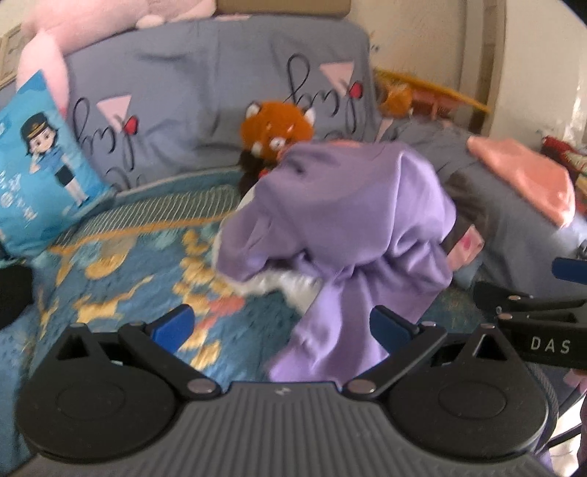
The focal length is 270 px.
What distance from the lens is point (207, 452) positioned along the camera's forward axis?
38mm

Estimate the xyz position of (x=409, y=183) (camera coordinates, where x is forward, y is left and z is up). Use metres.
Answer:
(0.239, -0.123, 0.054)

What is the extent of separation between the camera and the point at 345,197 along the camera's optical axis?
243mm

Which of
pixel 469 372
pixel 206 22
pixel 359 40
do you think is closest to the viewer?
pixel 469 372

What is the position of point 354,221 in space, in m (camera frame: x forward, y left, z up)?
(0.242, -0.066, 0.017)

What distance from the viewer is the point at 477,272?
0.402 m

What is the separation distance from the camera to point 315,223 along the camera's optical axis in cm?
25.6

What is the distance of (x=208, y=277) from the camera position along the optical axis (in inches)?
16.41

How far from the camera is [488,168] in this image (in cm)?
41.6

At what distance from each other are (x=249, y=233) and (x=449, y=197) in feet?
1.094

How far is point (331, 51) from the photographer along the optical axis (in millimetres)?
597

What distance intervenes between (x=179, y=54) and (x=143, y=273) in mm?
527

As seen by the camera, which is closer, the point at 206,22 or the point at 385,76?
the point at 206,22

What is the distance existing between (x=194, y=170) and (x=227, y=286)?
0.386 metres

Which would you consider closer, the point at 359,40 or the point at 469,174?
the point at 469,174

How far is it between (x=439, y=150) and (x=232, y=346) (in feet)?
1.834

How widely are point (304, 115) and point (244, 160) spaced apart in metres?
0.160

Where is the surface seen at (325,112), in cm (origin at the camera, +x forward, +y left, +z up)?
(67.4, -11.9, 34.2)

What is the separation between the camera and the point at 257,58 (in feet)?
1.895

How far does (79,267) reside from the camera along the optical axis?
1.451ft

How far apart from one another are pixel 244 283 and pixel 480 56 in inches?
40.93

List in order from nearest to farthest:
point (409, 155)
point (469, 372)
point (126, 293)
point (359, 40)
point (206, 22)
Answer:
point (469, 372), point (409, 155), point (126, 293), point (206, 22), point (359, 40)

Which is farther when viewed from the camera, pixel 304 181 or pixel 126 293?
pixel 126 293
